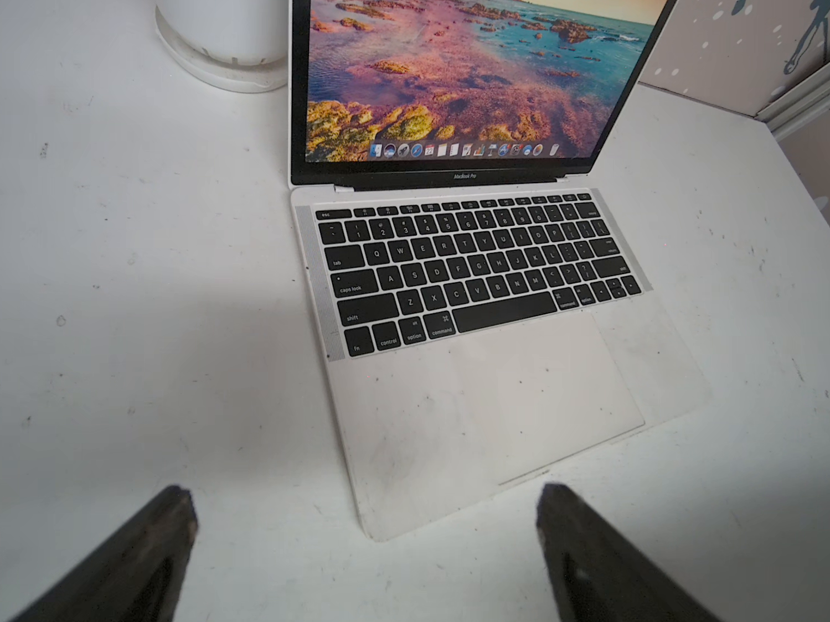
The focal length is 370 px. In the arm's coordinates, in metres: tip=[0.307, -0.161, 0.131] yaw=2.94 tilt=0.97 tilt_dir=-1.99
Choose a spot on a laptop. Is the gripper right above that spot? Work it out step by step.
Laptop: pixel (464, 73)
Spot straight below the gripper: (301, 495)
Gap right in the picture ≈ 0.080 m
Gap up in the picture ≈ 0.239 m
Picture right, in the arm's axes = (cos(yaw), sin(yaw)) = (cos(2.94), sin(2.94)) = (-0.980, 0.200)
Picture up, in the arm's axes = (-sin(yaw), cos(yaw)) = (-0.200, -0.980)
Move = gap right · picture right + gap up · picture up = 0.080 · (-0.980, 0.200) + 0.239 · (-0.200, -0.980) = (-0.126, -0.218) m
Target = tip + move = (0.307, -0.161) + (-0.126, -0.218) = (0.181, -0.379) m
Distance to move = √((-0.126)² + (-0.218)²) = 0.252 m
Lined up (within 0.02 m)? 0.252 ≥ 0.02, so no
